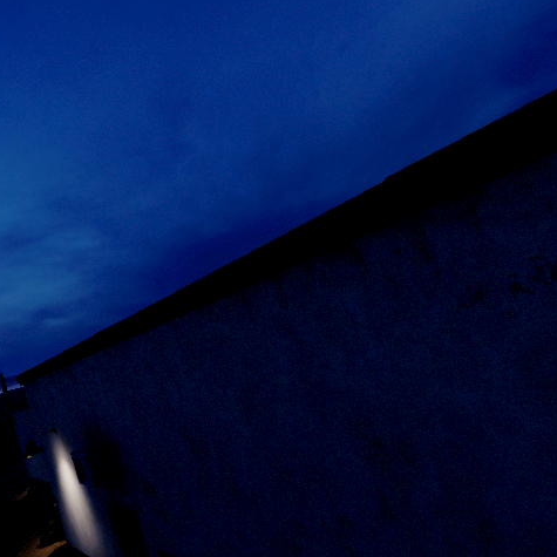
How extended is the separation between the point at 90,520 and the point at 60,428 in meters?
1.94

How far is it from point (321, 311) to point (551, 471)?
5.36 feet

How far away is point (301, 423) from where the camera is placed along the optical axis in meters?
3.34

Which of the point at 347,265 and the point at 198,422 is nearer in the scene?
the point at 347,265

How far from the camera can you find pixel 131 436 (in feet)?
18.3

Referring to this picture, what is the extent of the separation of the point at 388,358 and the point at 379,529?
143cm

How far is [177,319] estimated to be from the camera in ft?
14.0

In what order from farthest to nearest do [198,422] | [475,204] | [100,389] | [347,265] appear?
[100,389], [198,422], [347,265], [475,204]

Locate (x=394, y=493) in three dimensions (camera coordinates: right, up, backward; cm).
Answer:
(85, -160, -287)

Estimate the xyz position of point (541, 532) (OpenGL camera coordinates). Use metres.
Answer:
(1.51, -1.48, -2.31)

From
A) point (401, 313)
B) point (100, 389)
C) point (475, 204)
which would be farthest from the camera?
point (100, 389)

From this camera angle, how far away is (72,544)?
28.2 feet

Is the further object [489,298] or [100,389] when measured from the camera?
[100,389]

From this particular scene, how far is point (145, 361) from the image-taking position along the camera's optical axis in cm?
491

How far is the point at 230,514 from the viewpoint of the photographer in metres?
4.26

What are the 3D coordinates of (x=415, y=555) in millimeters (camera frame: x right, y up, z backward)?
(994, -2033, -2849)

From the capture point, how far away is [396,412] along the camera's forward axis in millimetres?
2746

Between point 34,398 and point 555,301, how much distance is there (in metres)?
10.2

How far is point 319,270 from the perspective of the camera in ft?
9.67

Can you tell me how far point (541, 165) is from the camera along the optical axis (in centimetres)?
201

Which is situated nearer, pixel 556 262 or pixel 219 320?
pixel 556 262

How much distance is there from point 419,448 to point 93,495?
7075 millimetres

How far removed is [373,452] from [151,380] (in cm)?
312
